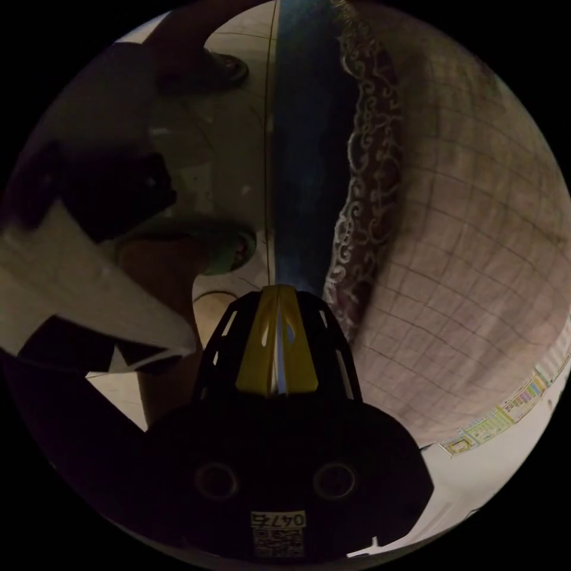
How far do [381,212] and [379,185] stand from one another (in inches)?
1.50

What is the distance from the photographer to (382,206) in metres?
0.18

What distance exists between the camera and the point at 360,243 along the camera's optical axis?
0.786 feet

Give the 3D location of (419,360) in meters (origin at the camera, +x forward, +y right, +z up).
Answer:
(0.180, 0.184, -0.100)

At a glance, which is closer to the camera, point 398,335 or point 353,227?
point 398,335

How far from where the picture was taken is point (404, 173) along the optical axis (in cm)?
11.5

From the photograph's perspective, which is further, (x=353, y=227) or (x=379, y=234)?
(x=353, y=227)

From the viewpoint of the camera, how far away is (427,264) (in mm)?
134

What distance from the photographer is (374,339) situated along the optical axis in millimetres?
217

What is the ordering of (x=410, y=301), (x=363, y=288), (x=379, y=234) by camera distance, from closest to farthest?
1. (x=410, y=301)
2. (x=379, y=234)
3. (x=363, y=288)

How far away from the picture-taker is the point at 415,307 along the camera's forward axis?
0.535 feet

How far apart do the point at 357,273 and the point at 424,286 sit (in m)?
0.12

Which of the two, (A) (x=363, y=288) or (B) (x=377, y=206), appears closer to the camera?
(B) (x=377, y=206)

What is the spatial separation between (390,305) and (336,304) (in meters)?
0.12

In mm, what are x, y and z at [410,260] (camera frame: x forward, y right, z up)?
(146, 127, 31)

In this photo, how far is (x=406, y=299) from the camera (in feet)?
0.55

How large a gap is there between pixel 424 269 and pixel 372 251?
9.1 centimetres

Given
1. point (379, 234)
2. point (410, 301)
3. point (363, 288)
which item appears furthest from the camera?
point (363, 288)

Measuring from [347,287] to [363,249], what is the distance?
0.231ft

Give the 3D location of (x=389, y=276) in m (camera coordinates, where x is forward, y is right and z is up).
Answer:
(0.170, 0.116, 0.016)

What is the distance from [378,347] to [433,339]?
82 mm

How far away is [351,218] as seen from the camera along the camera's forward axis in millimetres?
241

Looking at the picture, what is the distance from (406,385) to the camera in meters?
0.20
